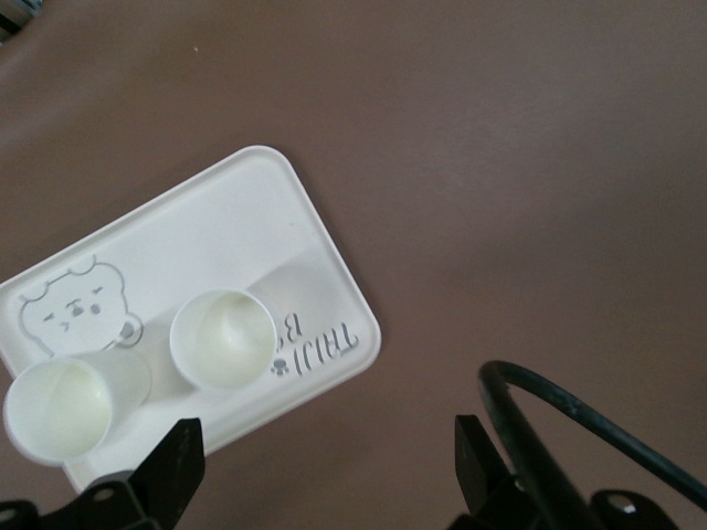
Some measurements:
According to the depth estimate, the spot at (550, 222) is 38.0 cm from the camera.
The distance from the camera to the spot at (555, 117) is 38.0 cm.
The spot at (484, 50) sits 37.9 cm from the camera.
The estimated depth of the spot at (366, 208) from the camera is 38.1 cm.
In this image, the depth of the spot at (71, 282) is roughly 38.1 cm.
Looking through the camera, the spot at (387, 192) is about 38.1 cm away.
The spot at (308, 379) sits 38.2 cm from the camera.
